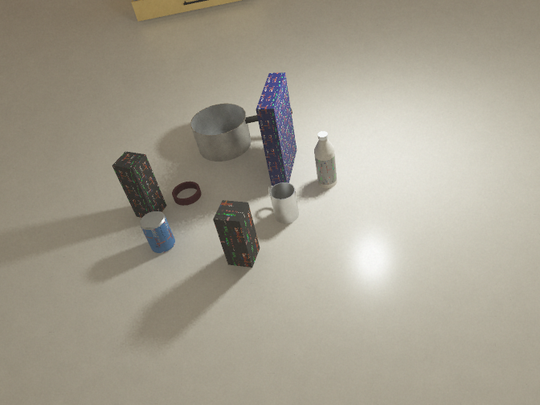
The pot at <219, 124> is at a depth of 1.9 meters.
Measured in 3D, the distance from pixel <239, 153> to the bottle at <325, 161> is 0.4 meters.
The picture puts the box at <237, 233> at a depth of 1.3 meters.
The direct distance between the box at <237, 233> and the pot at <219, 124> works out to 0.7 meters.
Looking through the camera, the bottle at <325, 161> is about 1.5 meters away.
